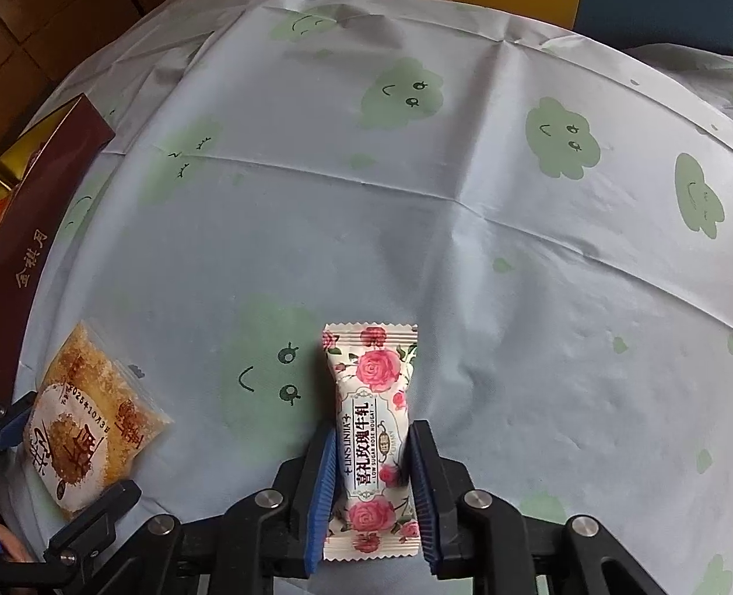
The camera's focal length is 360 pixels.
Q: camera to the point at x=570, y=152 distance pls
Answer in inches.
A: 6.3 inches
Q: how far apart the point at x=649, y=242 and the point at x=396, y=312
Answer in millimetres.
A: 133 millimetres
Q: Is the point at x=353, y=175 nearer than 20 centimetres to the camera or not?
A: yes
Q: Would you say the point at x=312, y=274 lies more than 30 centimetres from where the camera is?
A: no
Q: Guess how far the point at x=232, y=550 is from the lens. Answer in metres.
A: 0.056 metres
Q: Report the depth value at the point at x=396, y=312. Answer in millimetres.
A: 137 millimetres
